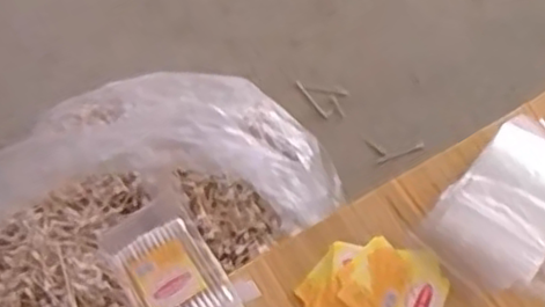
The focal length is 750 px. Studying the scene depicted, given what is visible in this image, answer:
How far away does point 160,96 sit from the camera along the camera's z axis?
963mm

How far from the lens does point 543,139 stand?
511 millimetres

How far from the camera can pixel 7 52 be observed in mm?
1242

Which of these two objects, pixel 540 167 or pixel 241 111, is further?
pixel 241 111

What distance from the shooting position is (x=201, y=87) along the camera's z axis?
3.283 ft

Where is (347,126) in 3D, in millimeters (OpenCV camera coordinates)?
(107, -38, 1067)

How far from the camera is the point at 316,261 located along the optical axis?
506 millimetres

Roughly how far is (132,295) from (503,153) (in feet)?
0.859

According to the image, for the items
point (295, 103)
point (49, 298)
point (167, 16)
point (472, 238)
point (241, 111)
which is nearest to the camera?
point (472, 238)

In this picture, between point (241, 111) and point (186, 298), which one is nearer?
point (186, 298)

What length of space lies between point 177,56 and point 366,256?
76.0cm

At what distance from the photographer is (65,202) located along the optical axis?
0.899m

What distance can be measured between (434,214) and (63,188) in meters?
0.534

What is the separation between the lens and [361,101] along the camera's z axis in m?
1.076

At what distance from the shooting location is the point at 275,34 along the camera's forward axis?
116.4 cm

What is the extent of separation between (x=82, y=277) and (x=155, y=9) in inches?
20.61

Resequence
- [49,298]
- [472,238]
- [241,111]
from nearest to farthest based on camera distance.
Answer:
[472,238], [49,298], [241,111]

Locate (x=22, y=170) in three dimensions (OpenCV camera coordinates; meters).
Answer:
(-0.295, 0.020, 0.890)

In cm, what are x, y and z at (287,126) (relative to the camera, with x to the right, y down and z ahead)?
(1.9, -3.4, 95.7)

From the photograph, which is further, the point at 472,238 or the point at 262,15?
the point at 262,15

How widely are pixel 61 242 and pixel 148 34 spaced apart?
43.9cm

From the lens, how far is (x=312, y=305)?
0.489 m

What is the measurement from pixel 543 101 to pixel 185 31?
75.6cm
